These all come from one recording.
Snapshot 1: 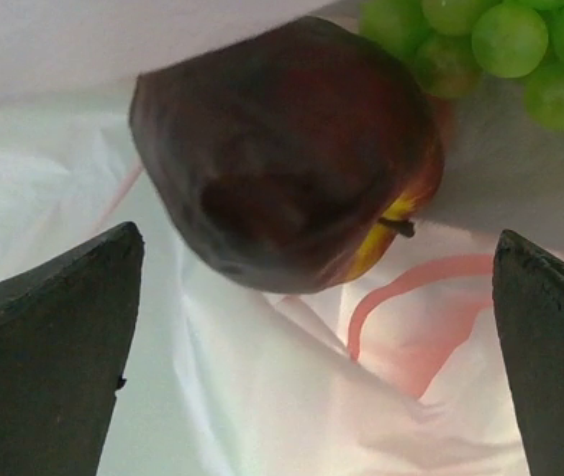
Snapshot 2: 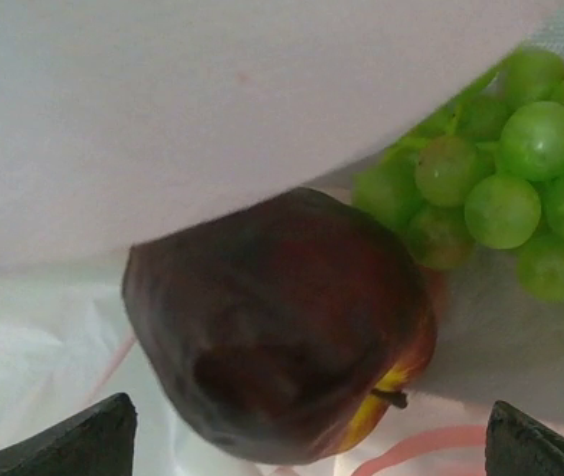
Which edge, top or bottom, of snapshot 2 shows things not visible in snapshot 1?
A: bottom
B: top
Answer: B
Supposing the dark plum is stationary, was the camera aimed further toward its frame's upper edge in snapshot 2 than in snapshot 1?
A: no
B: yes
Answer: B
